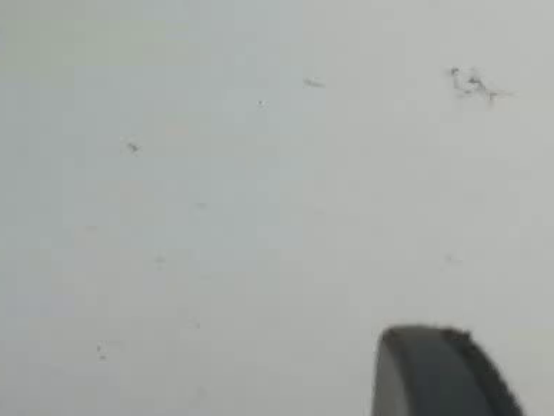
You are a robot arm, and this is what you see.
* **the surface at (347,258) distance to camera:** 11.5 inches
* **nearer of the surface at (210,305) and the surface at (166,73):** The surface at (210,305)
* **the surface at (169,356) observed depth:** 10.4 inches
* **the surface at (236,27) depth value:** 13.3 inches
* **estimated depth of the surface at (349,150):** 12.4 inches
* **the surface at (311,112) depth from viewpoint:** 12.6 inches
